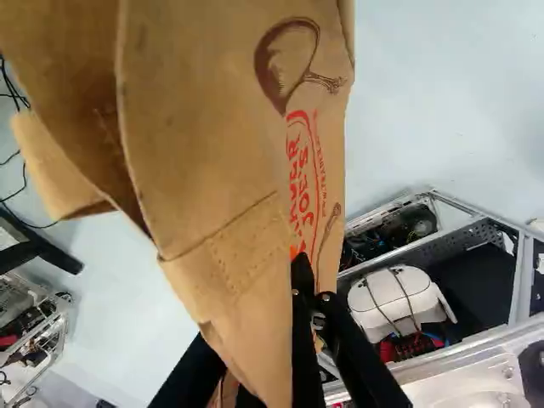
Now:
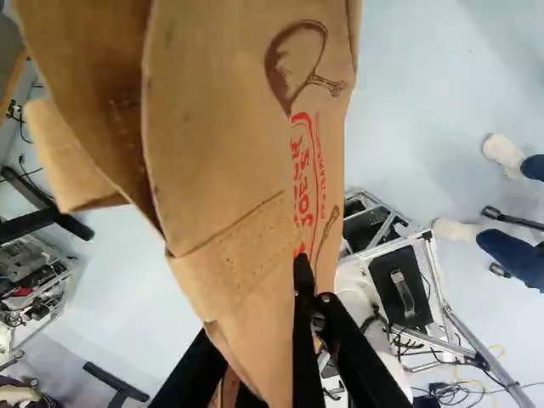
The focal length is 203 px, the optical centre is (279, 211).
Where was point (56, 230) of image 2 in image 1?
[41, 265]
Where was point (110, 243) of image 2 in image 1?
[103, 275]
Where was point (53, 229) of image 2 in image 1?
[37, 264]
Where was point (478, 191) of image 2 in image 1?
out of view
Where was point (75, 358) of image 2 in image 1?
[88, 396]
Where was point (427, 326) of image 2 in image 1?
out of view
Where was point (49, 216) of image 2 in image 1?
[31, 249]
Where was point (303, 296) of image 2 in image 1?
on the gripper
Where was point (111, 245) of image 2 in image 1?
[104, 277]
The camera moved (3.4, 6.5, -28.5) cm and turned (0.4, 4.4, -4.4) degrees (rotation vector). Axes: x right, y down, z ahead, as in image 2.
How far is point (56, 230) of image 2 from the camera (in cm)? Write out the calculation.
Match in image 1: (41, 265)
Lens distortion: too large to triangulate
Depth by eye: about 120.7 cm
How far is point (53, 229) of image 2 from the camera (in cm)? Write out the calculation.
Match in image 1: (37, 264)
Lens distortion: too large to triangulate
Depth by eye: about 120.6 cm
